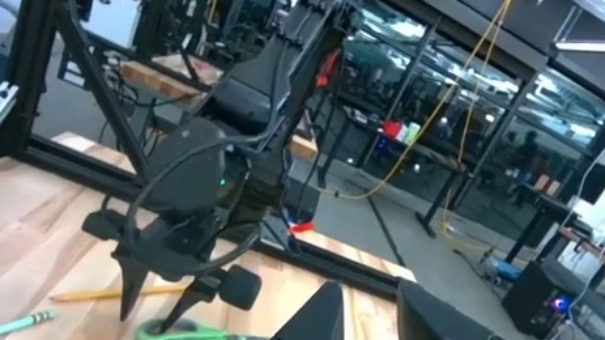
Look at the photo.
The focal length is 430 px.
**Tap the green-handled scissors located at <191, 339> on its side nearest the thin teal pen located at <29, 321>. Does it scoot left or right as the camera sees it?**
right

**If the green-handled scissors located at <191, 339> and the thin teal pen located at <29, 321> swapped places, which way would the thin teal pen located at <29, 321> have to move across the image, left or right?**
right

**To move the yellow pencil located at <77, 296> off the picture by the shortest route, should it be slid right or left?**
left

